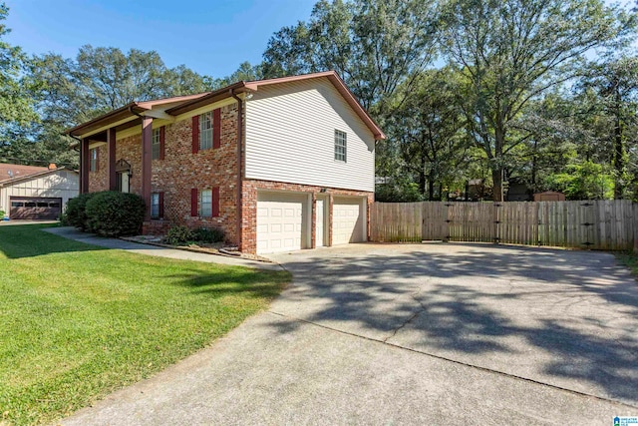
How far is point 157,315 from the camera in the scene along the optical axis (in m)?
4.31

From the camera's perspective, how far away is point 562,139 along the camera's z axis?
17641mm

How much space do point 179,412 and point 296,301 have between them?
2882mm

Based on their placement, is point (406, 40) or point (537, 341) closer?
point (537, 341)

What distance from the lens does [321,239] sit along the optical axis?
13188mm

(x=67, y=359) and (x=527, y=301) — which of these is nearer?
(x=67, y=359)

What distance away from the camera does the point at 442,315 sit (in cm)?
452

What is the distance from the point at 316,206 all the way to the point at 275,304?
7.97 m

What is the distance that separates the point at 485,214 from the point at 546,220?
7.24 feet

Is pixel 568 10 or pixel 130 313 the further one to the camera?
pixel 568 10

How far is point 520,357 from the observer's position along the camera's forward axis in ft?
10.8

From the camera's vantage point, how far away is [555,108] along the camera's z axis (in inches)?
709

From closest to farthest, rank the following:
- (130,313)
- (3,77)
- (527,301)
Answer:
(130,313), (527,301), (3,77)

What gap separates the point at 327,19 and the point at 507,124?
13.9 m

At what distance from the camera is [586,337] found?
375 centimetres

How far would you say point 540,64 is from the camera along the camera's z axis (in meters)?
18.9

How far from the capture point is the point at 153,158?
13883mm

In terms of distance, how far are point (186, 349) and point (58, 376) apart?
1.07 m

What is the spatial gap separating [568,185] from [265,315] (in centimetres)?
2853

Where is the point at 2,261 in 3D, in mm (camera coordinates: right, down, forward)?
(-7472, 1153, 7664)

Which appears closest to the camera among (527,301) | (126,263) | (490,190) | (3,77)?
(527,301)

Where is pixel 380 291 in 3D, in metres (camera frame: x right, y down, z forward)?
(1.09, 1.40, 5.78)

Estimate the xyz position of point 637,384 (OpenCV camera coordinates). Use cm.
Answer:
(273, 147, 279)
